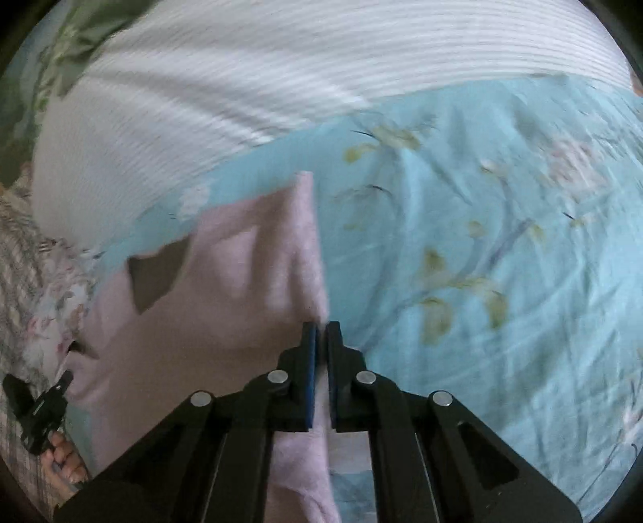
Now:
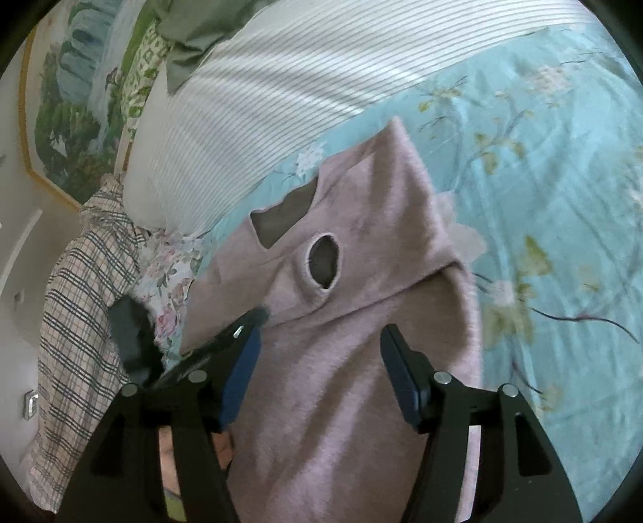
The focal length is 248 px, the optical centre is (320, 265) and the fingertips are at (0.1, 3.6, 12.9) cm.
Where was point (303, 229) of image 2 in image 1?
[165, 312]
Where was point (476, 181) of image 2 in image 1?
[401, 347]
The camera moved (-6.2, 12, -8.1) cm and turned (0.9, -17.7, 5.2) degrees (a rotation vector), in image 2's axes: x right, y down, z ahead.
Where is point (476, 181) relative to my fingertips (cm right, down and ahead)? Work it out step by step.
Match in image 1: (401, 347)
Lens distortion: too large to triangulate
Depth by eye ≈ 18.5 cm
Right of the camera ≈ 14.4 cm
Down from the camera ≈ -7.7 cm
Offset = (right, down, depth) − fingertips = (14.4, -7.7, 18.5) − (0.1, 3.6, 12.9) = (14.3, -11.3, 5.6) cm
Between the fingers? no
